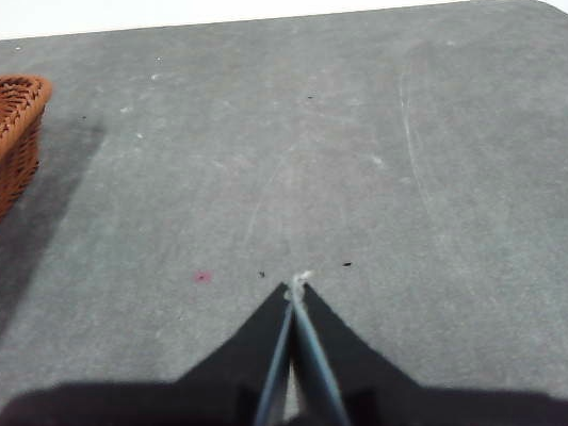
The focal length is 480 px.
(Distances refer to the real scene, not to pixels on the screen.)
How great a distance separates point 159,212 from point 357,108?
0.218 metres

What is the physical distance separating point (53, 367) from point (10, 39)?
1.961 ft

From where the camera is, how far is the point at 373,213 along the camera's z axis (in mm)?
332

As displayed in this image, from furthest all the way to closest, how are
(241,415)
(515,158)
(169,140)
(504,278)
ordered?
1. (169,140)
2. (515,158)
3. (504,278)
4. (241,415)

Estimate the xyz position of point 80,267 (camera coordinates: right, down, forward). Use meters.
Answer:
(-0.127, 0.034, 0.306)

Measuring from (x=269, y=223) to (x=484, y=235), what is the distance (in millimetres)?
142

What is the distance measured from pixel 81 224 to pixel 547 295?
0.299 meters

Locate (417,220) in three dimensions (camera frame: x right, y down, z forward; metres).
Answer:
(0.090, 0.005, 0.323)

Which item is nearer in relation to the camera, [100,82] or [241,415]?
[241,415]

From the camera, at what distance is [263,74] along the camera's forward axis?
0.536m

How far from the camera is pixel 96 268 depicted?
30.4cm

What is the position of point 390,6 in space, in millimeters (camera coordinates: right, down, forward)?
(156, -302, 693)

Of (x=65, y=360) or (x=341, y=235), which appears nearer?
(x=65, y=360)

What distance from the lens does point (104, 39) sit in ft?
2.165

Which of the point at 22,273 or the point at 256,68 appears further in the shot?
the point at 256,68

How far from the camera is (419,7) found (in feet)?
2.257

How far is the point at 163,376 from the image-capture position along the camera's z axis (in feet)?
0.796

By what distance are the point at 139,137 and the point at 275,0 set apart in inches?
14.00

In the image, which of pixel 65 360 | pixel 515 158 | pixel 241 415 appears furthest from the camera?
pixel 515 158

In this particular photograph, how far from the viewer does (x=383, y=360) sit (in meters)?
0.090

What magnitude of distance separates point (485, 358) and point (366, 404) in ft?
0.664

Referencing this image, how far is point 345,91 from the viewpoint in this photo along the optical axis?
0.487 metres

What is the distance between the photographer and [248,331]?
0.099 metres
